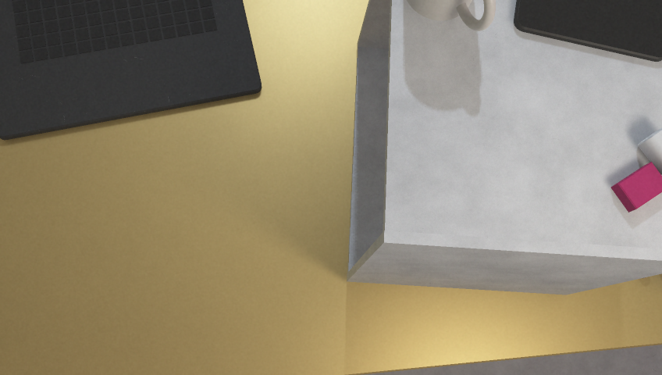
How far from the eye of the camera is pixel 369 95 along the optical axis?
92.9cm

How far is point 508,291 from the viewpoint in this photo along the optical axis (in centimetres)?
88.3

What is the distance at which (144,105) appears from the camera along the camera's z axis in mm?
896

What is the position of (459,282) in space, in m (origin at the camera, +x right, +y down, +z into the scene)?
(0.157, 0.116, 0.823)

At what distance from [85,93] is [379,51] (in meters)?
0.402

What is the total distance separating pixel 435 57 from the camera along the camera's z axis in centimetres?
63.3

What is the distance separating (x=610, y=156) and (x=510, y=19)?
0.529 ft

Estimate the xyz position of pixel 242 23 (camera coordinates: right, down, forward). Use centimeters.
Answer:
(-12.3, -22.8, 93.8)

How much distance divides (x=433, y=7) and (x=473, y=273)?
0.954 feet

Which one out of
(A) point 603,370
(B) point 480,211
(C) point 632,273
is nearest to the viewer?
(B) point 480,211

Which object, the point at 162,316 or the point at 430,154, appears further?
the point at 162,316

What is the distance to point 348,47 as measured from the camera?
956 mm

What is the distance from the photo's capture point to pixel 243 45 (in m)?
0.930

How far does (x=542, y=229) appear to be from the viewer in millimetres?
600

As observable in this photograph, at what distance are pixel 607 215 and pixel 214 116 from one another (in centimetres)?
52.4

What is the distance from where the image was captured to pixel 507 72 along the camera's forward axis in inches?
25.01

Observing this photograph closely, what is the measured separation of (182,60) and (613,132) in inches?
22.07

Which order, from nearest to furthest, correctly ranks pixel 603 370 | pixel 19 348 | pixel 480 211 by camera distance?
pixel 480 211 → pixel 19 348 → pixel 603 370

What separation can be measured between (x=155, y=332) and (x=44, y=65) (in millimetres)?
385

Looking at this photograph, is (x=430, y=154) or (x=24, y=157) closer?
(x=430, y=154)

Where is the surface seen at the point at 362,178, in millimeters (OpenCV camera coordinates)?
(42, -12, 898)

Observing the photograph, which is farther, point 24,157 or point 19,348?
point 24,157

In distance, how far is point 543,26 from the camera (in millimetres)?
642
